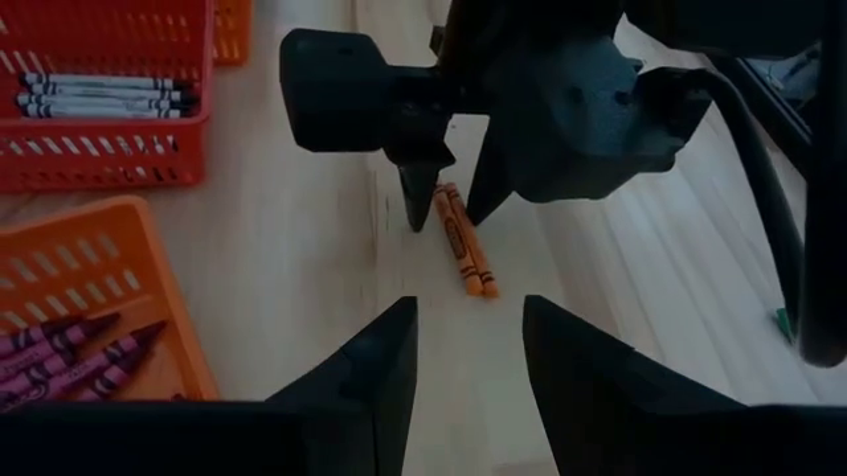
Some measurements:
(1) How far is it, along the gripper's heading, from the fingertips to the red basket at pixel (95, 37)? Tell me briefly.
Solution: Something like 0.175 meters.
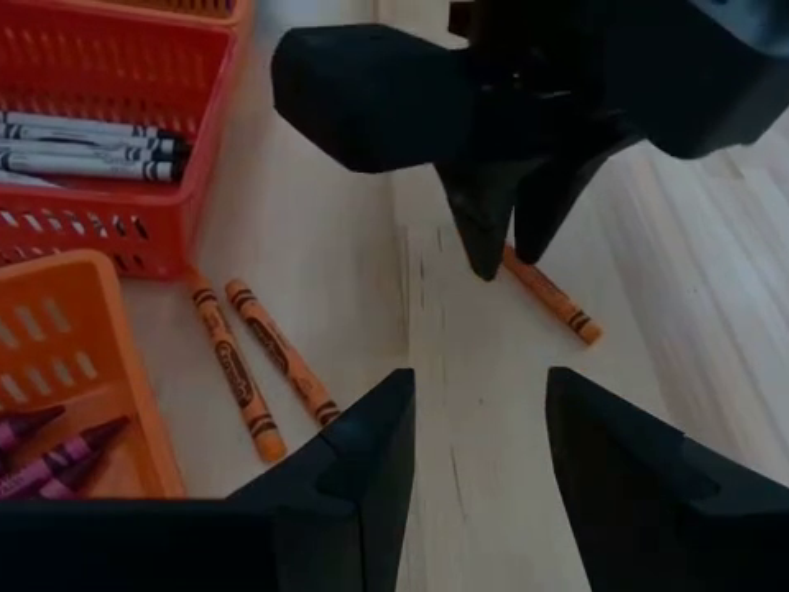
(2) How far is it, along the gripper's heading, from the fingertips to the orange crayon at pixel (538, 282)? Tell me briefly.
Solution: Something like 0.140 meters.
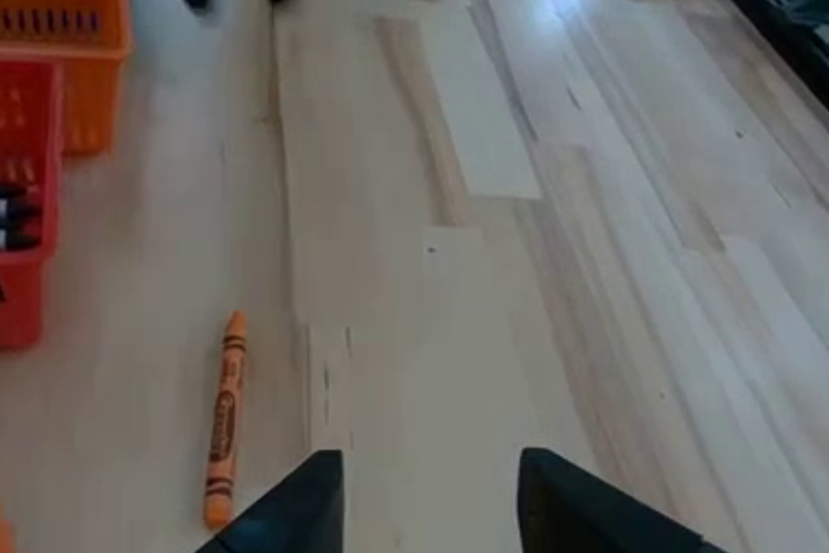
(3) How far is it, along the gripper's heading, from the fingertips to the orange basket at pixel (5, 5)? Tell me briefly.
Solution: Something like 0.290 meters.
